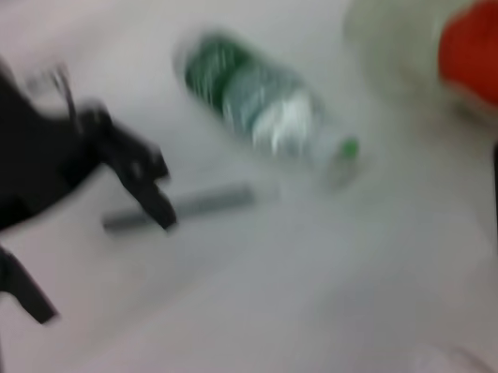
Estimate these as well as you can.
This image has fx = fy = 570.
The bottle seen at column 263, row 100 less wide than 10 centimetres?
yes

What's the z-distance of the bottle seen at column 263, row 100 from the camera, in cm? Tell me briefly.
The bottle seen at column 263, row 100 appears at a camera distance of 38.7 centimetres.

